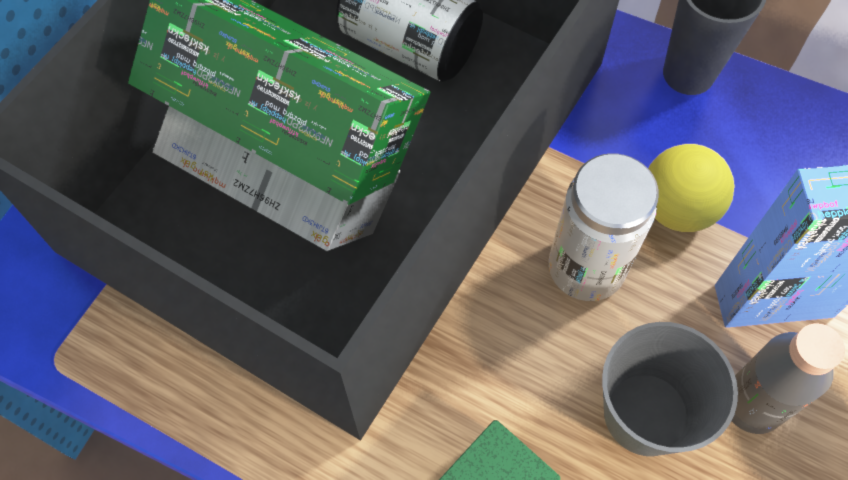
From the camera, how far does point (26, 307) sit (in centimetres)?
74.4

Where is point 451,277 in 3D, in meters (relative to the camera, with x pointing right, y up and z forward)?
(0.021, -0.028, 0.699)

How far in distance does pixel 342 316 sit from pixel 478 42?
290mm

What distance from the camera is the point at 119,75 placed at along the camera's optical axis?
713 millimetres

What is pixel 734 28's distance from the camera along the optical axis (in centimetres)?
72.8

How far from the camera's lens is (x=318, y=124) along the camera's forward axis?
2.017 ft

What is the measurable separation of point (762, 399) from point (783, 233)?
118mm

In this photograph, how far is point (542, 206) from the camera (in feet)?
2.551

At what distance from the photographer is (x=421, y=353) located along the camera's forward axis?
0.723 metres

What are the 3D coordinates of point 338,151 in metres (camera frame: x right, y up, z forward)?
(-0.057, 0.059, 0.614)

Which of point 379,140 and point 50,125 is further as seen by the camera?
point 50,125

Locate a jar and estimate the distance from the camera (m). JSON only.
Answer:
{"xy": [602, 226], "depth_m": 0.624}

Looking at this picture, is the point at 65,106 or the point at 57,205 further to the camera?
the point at 65,106

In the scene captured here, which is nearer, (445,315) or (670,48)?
(445,315)

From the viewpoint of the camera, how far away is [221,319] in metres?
0.606

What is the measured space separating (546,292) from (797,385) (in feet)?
0.686

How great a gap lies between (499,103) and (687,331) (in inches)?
10.88

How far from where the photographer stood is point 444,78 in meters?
0.801

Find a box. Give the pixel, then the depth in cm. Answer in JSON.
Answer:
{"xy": [793, 255], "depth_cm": 60.6}
